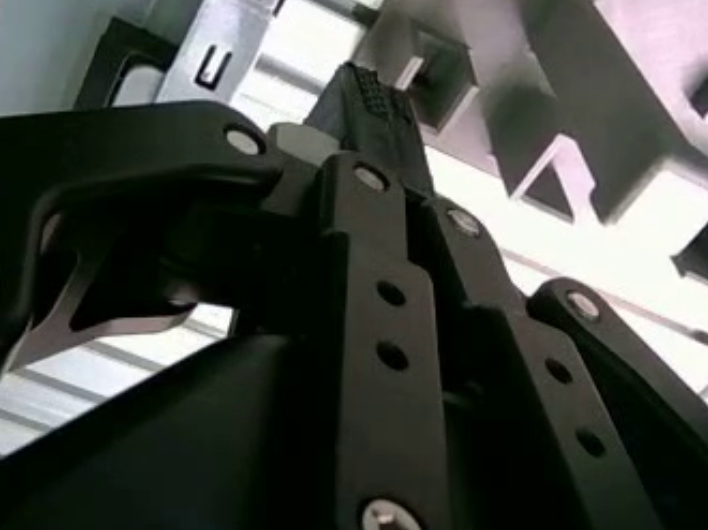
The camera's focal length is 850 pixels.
Question: i need the depth for point (x=385, y=385)
No need to be exact. Spell it out.
Answer: Eight centimetres

Question: Looking at this photo, is point (x=46, y=528) farther from the camera than point (x=614, y=39)?
Answer: No

Question: Is point (x=189, y=9) in excess of 42 centimetres from the lens?
Answer: No

Question: What depth does the camera see point (x=706, y=69) at? No need to be exact. Spell it out.
Answer: Thirty-eight centimetres

Question: How much distance separates the camera from point (x=608, y=59)? No need to be exact. Spell it out.
Answer: Thirty-one centimetres

Question: Depth reading at point (x=449, y=398)? No need to be exact. Spell it out.
Answer: Ten centimetres

Question: How much is the distance from point (x=608, y=59) to point (x=706, y=69)? No need to be exact. Spell it out.
Answer: Ten centimetres

